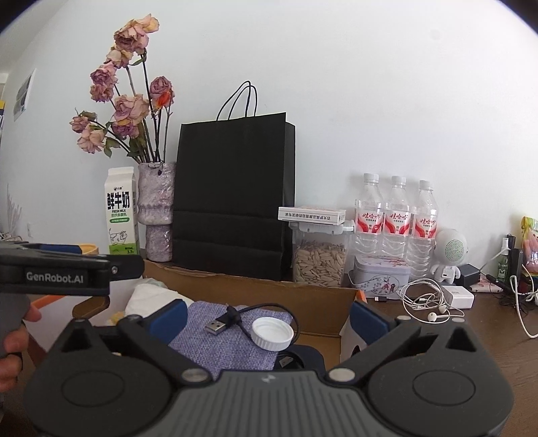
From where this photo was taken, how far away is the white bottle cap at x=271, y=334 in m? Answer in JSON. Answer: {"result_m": 0.164}
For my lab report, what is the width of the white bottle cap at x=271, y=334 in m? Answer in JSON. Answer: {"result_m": 0.029}
